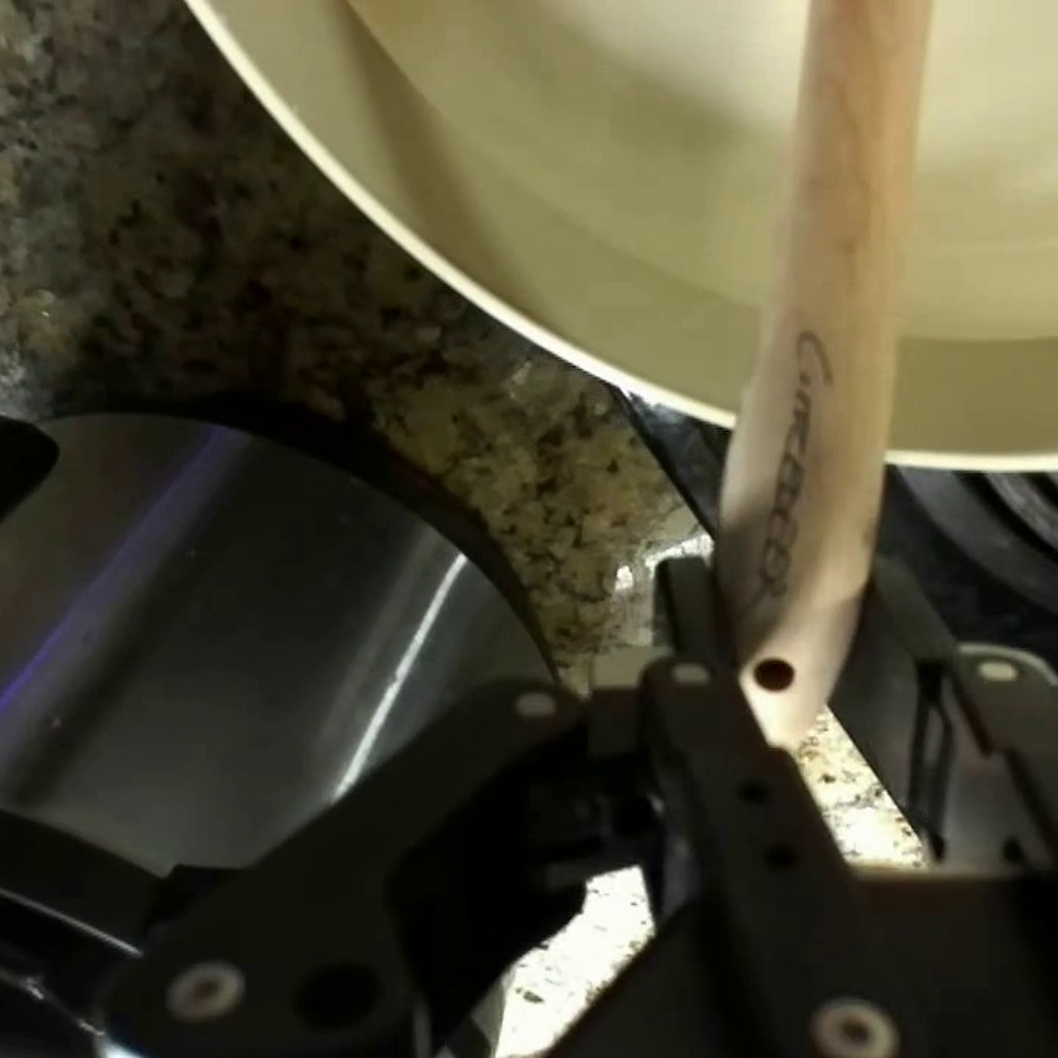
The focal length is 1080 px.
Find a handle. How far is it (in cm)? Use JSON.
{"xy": [816, 428], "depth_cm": 14.9}
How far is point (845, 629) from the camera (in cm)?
15.3
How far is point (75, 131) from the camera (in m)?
0.314
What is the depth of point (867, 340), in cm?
15.0
